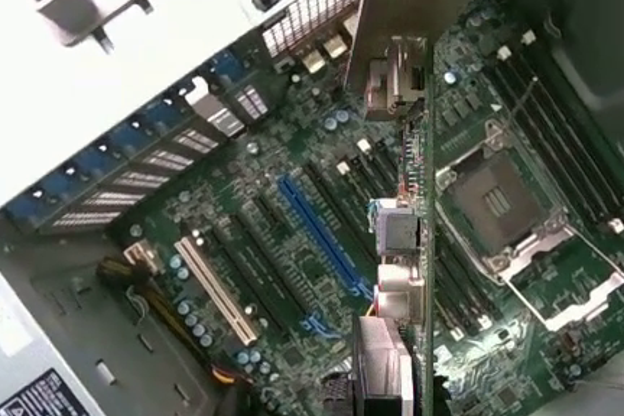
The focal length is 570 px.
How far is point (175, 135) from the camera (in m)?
0.302
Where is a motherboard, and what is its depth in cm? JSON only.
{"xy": [257, 239], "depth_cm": 40.2}
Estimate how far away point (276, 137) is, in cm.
40.1
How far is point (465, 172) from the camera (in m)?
0.404
